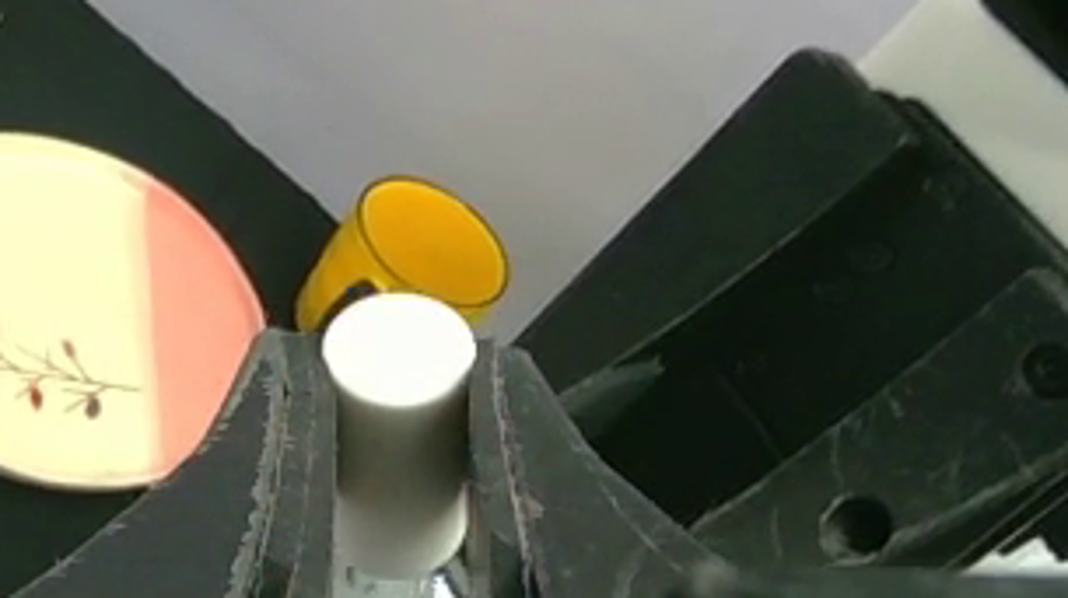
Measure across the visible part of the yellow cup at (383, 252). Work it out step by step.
True span ≈ 9.6 cm
Opposite edges: (320, 256), (501, 245)
Span in the image = √((501 - 320)² + (256 - 245)²) = 181 px
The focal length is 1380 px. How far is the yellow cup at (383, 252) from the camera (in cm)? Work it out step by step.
Depth = focal length · true span / span in the image = 1380 · 9.6 / 181 = 73.2 cm
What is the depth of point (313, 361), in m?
0.135
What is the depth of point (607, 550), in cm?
8.8
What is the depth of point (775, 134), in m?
0.203
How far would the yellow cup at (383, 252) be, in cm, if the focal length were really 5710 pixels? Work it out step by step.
Depth = focal length · true span / span in the image = 5710 · 9.6 / 181 = 302.9 cm
